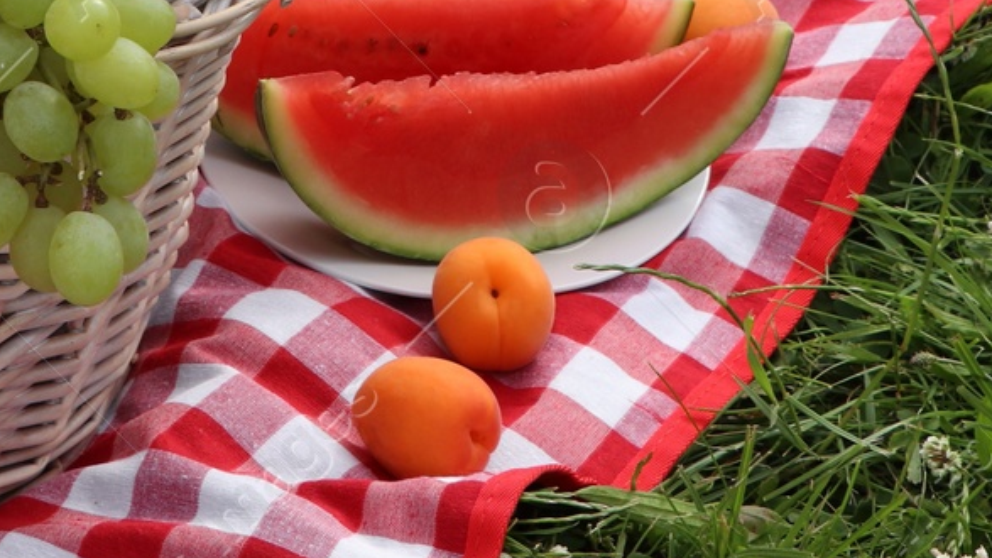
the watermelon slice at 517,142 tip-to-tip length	0.6 ft
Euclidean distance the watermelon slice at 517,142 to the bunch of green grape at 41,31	1.1 ft
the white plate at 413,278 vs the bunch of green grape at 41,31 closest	the bunch of green grape
